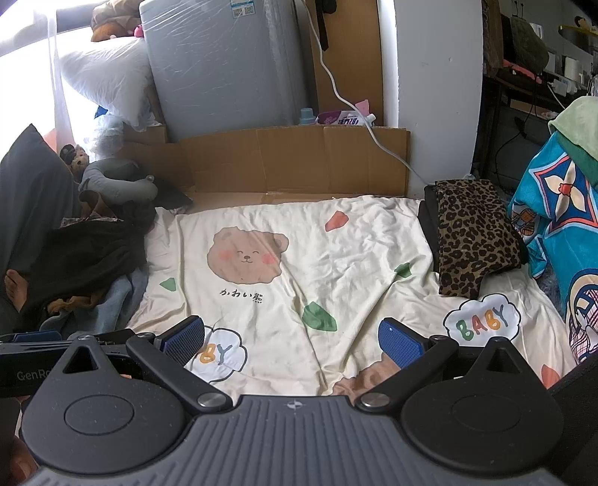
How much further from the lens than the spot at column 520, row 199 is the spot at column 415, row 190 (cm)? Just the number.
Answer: 29.5
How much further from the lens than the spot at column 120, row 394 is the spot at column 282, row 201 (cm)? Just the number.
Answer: 79.2
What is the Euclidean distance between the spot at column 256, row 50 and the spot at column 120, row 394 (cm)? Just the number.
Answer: 85.4
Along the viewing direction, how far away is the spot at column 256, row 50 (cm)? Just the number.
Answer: 63.8
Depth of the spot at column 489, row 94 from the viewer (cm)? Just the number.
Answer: 60.7
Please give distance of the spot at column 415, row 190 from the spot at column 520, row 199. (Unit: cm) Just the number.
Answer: 33.3
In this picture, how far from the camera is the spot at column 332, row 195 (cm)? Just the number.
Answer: 82.2
